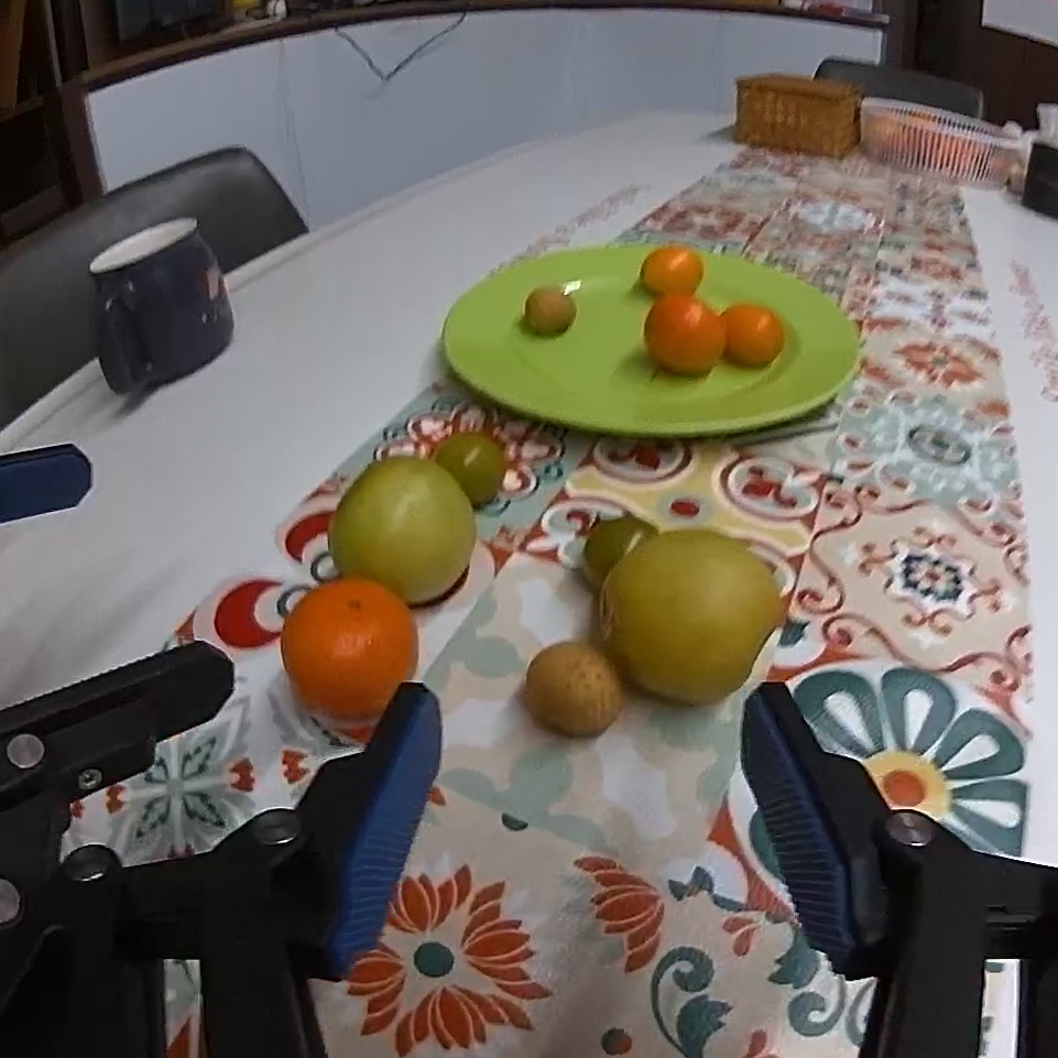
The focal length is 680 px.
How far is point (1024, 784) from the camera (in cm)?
16.3
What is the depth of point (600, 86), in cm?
178.7
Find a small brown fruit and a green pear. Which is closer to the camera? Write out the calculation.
Small brown fruit: pixel (574, 689), depth ≈ 17.5 cm
Green pear: pixel (403, 531), depth ≈ 19.9 cm
Depths: 17.5 < 19.9
Answer: small brown fruit
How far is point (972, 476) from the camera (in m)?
0.272
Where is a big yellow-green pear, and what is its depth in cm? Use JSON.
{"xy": [689, 615], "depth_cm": 17.1}
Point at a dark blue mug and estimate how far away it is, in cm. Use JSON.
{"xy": [159, 318], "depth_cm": 33.0}
